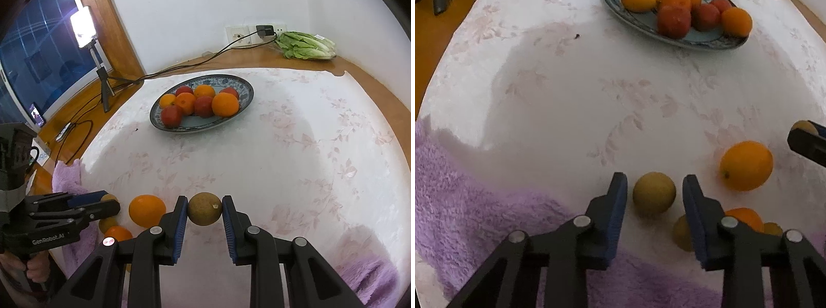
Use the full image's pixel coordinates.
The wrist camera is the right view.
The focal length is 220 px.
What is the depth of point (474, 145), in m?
0.112
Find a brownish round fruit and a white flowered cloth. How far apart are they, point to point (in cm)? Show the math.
Brownish round fruit: pixel (654, 193), depth ≈ 11.2 cm
White flowered cloth: pixel (590, 101), depth ≈ 15.1 cm
Difference across the image ≈ 6.9 cm
Depth difference = 15.1 - 11.2 = 3.9 cm
Total distance = √(difference across the image² + depth difference²) = √(6.9² + 3.9²) = 7.9 cm
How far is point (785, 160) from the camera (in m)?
0.170
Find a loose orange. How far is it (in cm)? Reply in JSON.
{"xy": [746, 165], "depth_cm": 12.5}
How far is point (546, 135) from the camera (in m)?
0.131
